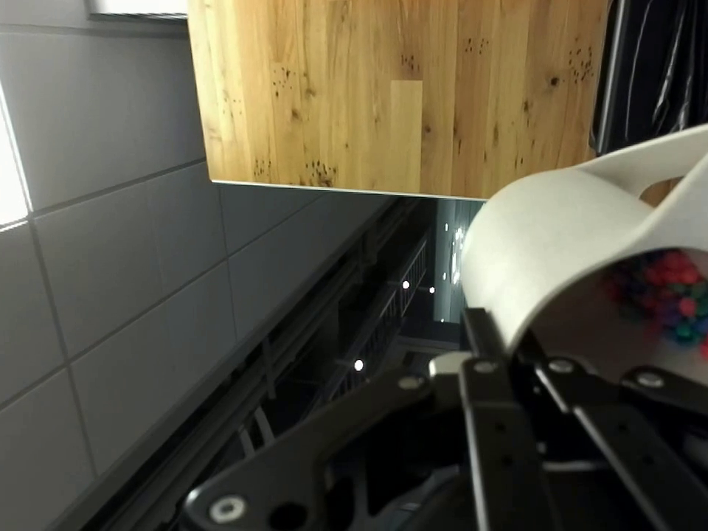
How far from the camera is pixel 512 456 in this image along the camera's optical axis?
8.7cm

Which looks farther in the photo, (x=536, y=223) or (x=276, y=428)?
(x=276, y=428)

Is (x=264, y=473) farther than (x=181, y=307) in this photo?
No

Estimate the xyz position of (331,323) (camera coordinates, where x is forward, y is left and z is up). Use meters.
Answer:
(4.870, 0.194, -0.520)

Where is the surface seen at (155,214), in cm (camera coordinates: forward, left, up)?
(251.3, 88.4, 22.6)

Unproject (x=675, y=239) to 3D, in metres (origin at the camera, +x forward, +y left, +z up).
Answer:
(0.137, -0.085, 0.007)

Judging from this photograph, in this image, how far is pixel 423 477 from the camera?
12.2 cm

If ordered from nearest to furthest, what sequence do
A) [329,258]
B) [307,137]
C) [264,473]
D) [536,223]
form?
[264,473] < [536,223] < [307,137] < [329,258]

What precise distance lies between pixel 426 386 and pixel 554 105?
5.888 ft

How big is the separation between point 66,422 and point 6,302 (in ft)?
1.891

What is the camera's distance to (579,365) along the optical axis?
125 mm

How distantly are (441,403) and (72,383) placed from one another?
2.393 m

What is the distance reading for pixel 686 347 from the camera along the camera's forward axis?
7.09 inches

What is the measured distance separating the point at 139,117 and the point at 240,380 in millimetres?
1930

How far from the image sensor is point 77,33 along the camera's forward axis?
2.030 metres

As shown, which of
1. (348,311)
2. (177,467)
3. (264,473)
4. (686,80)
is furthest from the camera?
(348,311)

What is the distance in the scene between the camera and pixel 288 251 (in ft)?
12.447

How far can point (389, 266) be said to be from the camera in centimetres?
631.4

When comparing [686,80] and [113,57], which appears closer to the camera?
[686,80]

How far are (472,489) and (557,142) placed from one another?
71.98 inches

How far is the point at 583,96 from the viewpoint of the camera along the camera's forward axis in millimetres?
1674

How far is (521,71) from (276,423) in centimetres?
356.8

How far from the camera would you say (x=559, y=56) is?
1.665m
